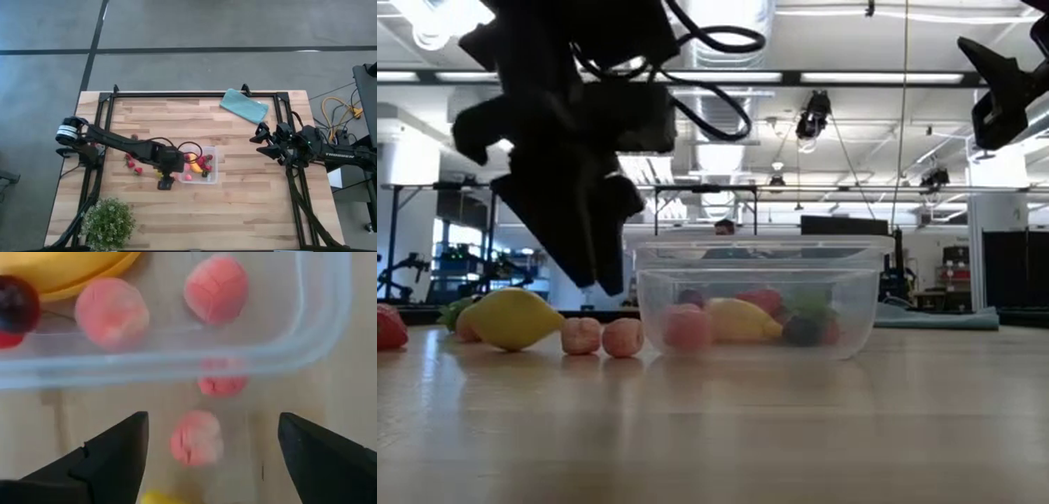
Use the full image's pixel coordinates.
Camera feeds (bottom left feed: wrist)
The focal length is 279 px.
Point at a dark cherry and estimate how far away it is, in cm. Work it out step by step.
Pixel: (7, 302)
Edges: (7, 275), (7, 332)
Size in pixels = 332 − 275 = 57 px
True size ≈ 2.3 cm
Depth = focal length × true size / size in pixels = 279 × 2.3 / 57 = 11.3 cm
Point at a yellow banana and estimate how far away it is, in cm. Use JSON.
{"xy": [59, 252], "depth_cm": 11.1}
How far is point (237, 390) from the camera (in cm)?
14.2
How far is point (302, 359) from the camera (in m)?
0.15
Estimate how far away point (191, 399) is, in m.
0.14
